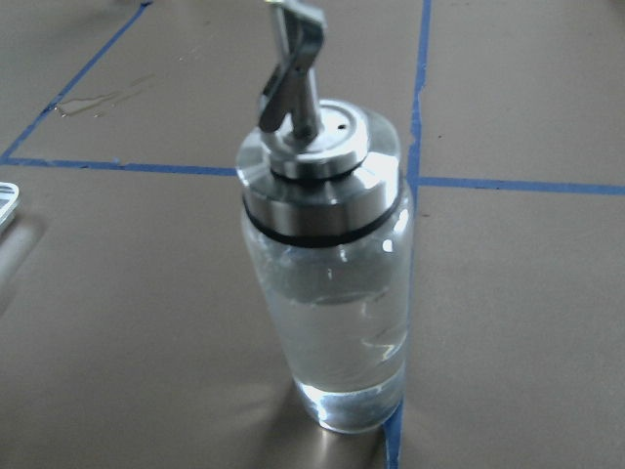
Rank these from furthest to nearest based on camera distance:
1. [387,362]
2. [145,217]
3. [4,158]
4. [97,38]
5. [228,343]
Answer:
[97,38], [4,158], [145,217], [228,343], [387,362]

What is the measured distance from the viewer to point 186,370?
0.896 ft

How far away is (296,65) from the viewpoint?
115 millimetres

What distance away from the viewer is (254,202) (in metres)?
0.13

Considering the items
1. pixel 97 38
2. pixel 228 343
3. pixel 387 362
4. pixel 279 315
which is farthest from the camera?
pixel 97 38

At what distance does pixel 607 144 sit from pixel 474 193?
12.7 centimetres

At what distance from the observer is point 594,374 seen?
248 mm

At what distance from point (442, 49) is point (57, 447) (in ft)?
1.62

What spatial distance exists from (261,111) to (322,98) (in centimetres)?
34.6

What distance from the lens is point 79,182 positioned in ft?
1.33

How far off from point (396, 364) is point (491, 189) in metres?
0.20

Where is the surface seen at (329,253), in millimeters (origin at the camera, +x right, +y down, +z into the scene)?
(5, 6, 137)

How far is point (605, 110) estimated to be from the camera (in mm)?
397

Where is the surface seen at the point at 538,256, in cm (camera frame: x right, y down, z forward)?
(15.1, 1.6, 30.3)

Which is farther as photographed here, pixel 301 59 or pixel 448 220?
pixel 448 220

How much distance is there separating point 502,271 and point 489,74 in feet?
0.81

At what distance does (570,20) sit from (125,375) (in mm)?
572

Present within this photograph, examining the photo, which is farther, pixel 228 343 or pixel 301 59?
pixel 228 343

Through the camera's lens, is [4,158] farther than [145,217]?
Yes

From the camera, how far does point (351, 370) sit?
0.611ft

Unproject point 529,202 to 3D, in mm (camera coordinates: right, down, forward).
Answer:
(161, -23, 336)

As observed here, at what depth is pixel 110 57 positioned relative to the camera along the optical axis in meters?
0.56

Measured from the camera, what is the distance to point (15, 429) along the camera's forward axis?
0.846ft
